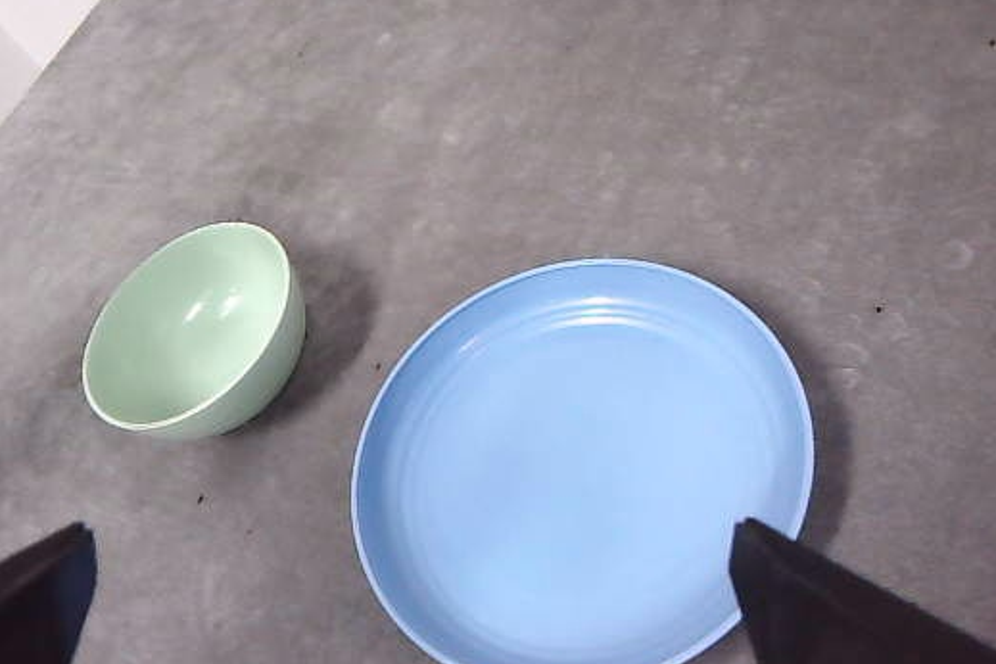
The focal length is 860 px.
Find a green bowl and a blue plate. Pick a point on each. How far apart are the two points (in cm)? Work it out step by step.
Green bowl: at (194, 344), depth ≈ 54.6 cm
Blue plate: at (570, 444), depth ≈ 39.0 cm
Difference across the image ≈ 21.4 cm
Depth difference = 54.6 - 39.0 = 15.6 cm
Straight-line distance = √(difference across the image² + depth difference²) = √(21.4² + 15.6²) = 26.5 cm
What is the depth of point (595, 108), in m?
0.505
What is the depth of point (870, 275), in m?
0.379
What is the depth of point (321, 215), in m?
0.563
